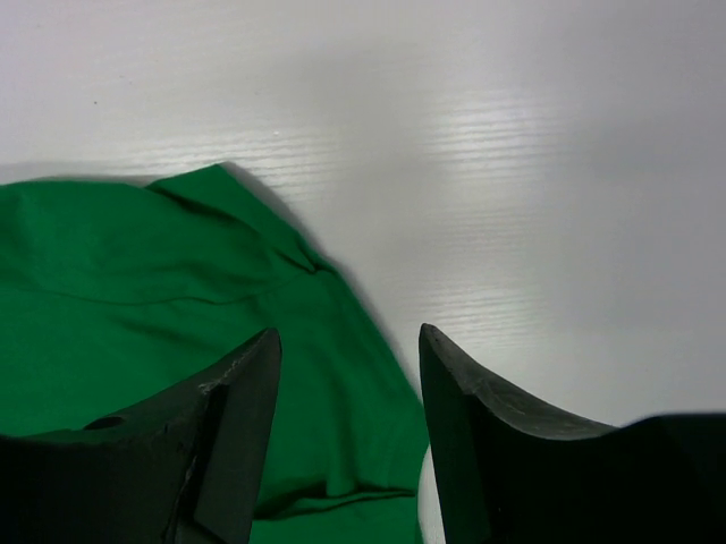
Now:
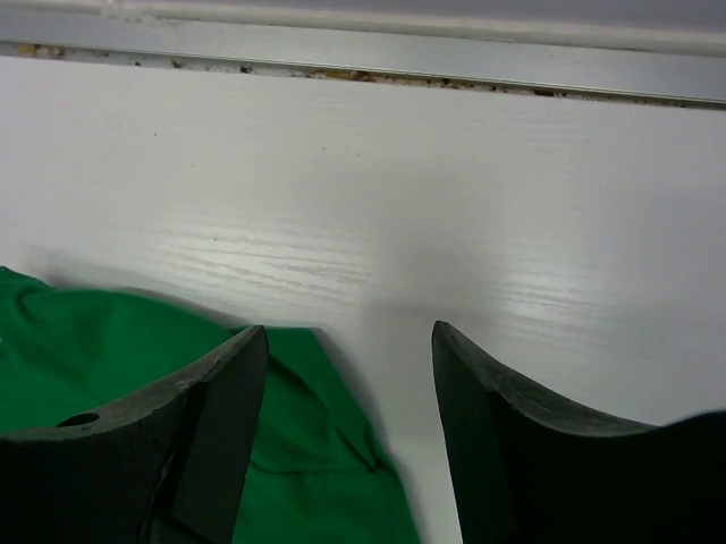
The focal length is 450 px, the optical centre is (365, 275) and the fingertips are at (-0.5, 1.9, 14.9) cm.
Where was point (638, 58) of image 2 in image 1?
out of view
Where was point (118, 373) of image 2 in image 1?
[55, 261]
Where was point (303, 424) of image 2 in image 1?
[241, 253]
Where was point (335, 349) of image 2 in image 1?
[249, 177]
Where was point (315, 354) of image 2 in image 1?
[231, 186]
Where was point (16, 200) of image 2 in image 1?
out of view
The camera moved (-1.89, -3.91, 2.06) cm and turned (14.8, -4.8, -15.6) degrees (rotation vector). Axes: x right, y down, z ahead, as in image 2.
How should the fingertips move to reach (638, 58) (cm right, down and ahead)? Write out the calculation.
In image 1: out of view, so can't triangulate
Depth by eye ≈ 19.7 cm
Right of the camera ≈ 12.1 cm
Down from the camera ≈ -9.7 cm
Offset = (right, down, depth) − fingertips = (12.1, -9.7, 19.7) − (-0.5, 1.9, 14.9) = (12.6, -11.6, 4.8) cm
Between the fingers? no
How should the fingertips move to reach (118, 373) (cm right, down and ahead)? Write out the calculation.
In image 1: (55, 261)
Lens distortion: small
Without the rotation = (55, 261) rotated by (-14.8, 4.8, 15.6) degrees = (106, 300)
Parallax in y = 300 − 373 = -73 px
Pixels from centre = 300 − 275 = 25 px
Depth = (focal length × move down − pixels from centre × move ahead) ÷ parallax = (450 × (-3.91) − 25 × 2.06) ÷ (-73) = (-1759.5 − 51.5) ÷ (-73) = -1811 ÷ (-73) = 24.8 cm
Right of the camera ≈ -13.8 cm
Down from the camera ≈ 5.5 cm
Offset = (right, down, depth) − fingertips = (-13.8, 5.5, 24.8) − (-0.5, 1.9, 14.9) = (-13.3, 3.6, 9.9) cm
Between the fingers? no
